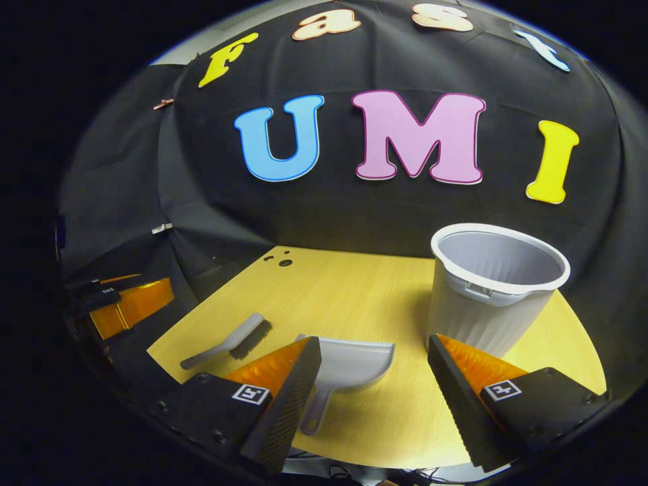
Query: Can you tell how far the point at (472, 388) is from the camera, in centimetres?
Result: Roughly 6.1 centimetres
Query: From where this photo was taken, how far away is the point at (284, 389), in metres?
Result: Roughly 0.081 metres
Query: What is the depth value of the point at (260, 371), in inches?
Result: Roughly 3.8 inches
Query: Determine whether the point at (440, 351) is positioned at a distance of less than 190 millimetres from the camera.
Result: Yep
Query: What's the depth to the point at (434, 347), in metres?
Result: Roughly 0.112 metres
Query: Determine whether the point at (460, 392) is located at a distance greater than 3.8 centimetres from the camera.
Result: Yep
